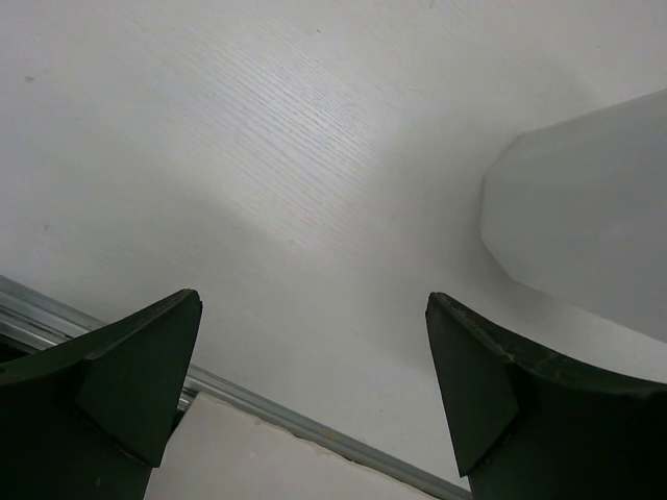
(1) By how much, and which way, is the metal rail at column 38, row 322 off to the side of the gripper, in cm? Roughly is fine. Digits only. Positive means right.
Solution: -22
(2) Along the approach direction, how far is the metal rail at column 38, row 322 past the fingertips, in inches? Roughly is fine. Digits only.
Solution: 3
